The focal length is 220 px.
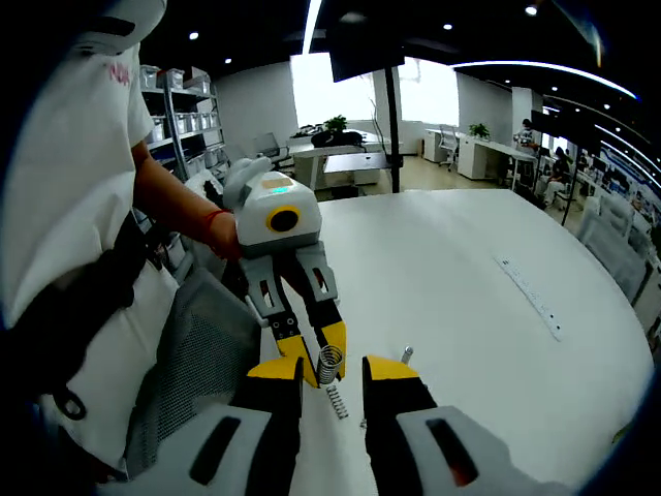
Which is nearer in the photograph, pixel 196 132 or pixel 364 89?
pixel 196 132

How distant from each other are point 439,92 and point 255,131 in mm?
4166

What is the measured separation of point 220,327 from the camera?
0.310m

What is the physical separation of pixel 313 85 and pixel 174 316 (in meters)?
4.594

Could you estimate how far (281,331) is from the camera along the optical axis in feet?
0.541

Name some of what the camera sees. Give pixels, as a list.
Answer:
- spring [328, 362]

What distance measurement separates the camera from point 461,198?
75.4 cm

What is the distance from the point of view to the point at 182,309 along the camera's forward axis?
26.1 cm

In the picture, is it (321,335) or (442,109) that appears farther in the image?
(442,109)

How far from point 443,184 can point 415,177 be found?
0.492 metres

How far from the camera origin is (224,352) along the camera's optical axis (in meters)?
0.293

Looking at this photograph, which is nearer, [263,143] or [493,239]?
[493,239]

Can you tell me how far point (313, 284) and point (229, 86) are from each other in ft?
16.327

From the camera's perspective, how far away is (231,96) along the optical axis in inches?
125.33

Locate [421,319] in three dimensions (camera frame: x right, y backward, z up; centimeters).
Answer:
(15.7, -35.7, -11.3)

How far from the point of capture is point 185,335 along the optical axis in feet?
0.819

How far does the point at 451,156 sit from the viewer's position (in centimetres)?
348.9

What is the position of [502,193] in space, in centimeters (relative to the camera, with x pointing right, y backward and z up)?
(83.4, -81.2, 31.2)
